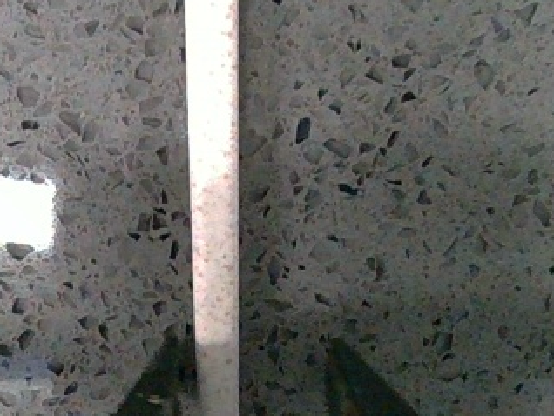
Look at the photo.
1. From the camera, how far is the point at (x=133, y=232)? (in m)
0.097
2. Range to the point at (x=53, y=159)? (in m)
0.094
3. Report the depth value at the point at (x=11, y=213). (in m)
0.095
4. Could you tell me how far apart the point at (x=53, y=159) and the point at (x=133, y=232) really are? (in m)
0.015
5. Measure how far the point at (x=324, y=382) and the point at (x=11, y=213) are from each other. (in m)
0.053
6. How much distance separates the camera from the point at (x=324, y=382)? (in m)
0.106
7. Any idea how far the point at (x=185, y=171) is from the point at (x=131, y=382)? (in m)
0.034
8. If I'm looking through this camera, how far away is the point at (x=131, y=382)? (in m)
0.103
